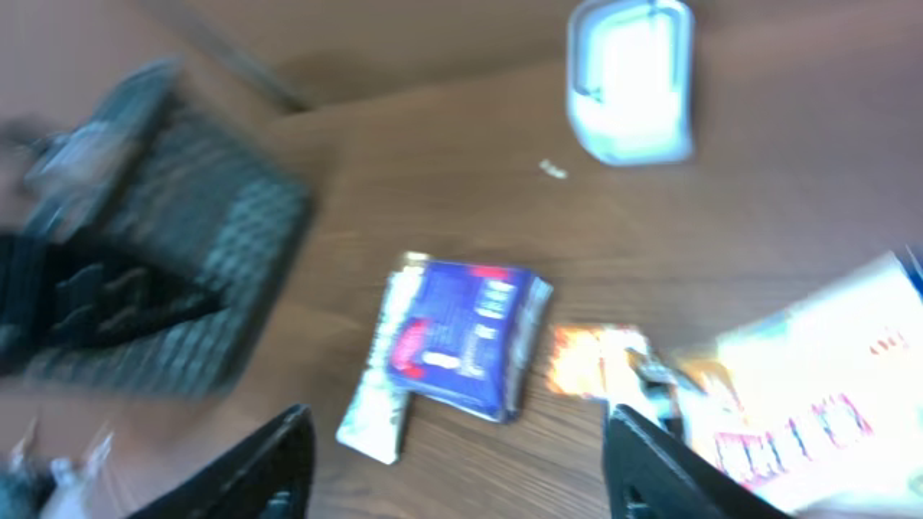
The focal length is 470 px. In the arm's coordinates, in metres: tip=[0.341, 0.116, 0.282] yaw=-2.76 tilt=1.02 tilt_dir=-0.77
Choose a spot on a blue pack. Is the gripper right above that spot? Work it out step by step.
Blue pack: pixel (459, 355)
Going straight down, the gripper lands at: (701, 472)
Gap right in the picture: about -0.162 m
Gap up in the picture: about 0.092 m
Picture right, in the arm's axes = (cos(yaw), sin(yaw)) = (cos(-2.76), sin(-2.76)) = (-0.928, -0.372)
Picture up, in the arm's axes = (-sin(yaw), cos(yaw)) = (0.372, -0.928)
Move = gap right * picture right + gap up * picture up = -0.162 * (-0.928, -0.372) + 0.092 * (0.372, -0.928) = (0.185, -0.025) m
New position = tip + move = (0.341, 0.116) + (0.185, -0.025) = (0.526, 0.091) m
Distance to move = sqrt(0.185^2 + (-0.025)^2) = 0.187 m
Lined up (within 0.02 m)? 0.187 >= 0.02, so no
